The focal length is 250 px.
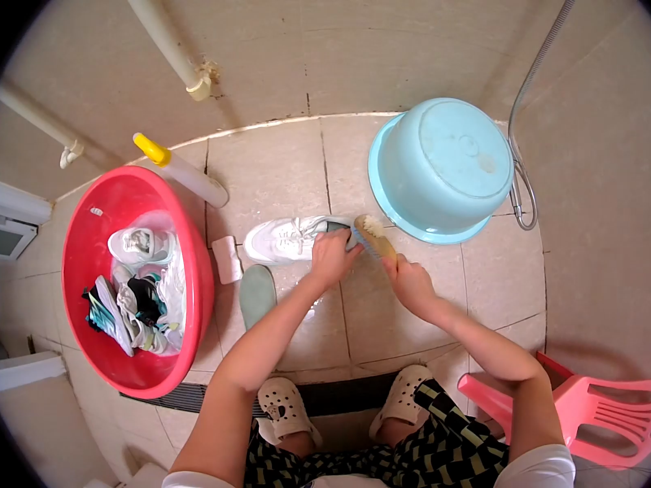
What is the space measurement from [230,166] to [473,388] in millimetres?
880

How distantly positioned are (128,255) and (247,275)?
1.181 ft

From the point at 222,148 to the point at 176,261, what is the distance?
0.328 metres

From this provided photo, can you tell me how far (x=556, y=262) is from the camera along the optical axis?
0.498m

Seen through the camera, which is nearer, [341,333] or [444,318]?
[444,318]

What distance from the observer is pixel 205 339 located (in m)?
0.562

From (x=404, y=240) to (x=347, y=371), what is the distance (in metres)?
0.349

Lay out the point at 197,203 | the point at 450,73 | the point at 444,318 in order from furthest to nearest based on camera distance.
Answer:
1. the point at 197,203
2. the point at 450,73
3. the point at 444,318

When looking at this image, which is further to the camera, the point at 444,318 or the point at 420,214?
the point at 420,214

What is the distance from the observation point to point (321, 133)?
60.8 centimetres

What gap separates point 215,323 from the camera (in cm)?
57.3

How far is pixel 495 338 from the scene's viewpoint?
0.984 ft

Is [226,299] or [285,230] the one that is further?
[226,299]

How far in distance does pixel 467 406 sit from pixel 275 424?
54.0 centimetres

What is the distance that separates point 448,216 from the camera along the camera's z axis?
501 mm

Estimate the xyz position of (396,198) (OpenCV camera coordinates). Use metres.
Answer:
(0.164, -0.107, 0.563)

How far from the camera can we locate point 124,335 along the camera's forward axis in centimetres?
46.0

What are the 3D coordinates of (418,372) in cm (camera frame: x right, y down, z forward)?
(21.7, 31.0, 51.6)

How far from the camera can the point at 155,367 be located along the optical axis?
0.504m

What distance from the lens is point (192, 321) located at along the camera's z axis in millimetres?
373

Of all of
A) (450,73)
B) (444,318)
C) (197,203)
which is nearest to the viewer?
(444,318)

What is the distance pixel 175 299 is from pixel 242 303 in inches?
6.45

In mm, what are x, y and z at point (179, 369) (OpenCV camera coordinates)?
(-274, 228, 362)
